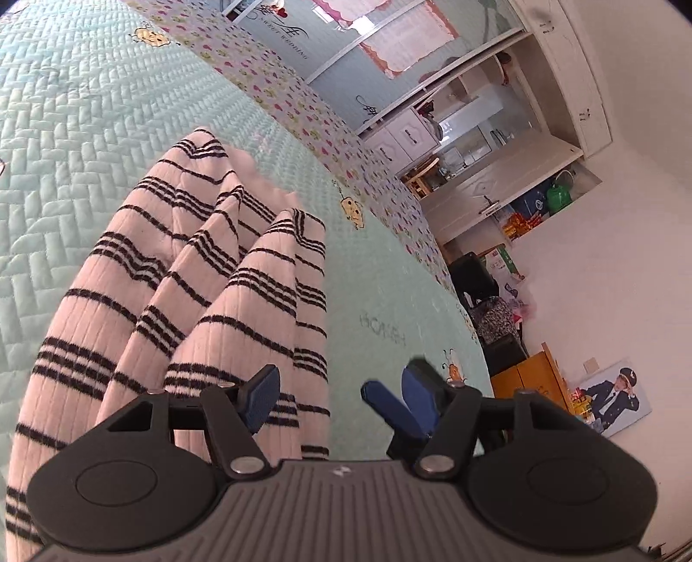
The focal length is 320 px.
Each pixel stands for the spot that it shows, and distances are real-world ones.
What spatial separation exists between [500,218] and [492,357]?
1694mm

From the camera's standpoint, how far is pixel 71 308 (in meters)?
0.140

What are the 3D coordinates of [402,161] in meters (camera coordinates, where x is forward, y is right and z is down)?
(2.288, 0.471, -1.006)

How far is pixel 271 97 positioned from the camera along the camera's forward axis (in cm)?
71.4

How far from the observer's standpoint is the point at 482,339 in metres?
1.572

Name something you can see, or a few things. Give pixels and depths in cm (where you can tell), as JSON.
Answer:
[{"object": "quilted bed cover", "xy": [87, 130], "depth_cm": 21.1}, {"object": "orange cabinet", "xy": [532, 381]}, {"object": "white wardrobe", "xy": [591, 94]}, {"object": "striped sweater", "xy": [182, 303], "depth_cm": 20.0}]

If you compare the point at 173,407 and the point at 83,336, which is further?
the point at 83,336

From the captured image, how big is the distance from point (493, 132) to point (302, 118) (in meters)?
4.667

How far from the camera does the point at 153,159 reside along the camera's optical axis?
0.275 metres

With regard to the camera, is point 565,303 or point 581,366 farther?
point 565,303

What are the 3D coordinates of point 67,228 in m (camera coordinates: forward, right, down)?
(0.168, -0.200, -0.047)

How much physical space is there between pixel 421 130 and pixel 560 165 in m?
1.248

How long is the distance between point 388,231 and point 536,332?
1.603m

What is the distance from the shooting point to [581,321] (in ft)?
5.421

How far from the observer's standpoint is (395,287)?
2.104ft

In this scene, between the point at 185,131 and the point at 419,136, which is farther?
the point at 419,136

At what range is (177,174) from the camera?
26.2 cm

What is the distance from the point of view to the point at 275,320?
246 mm
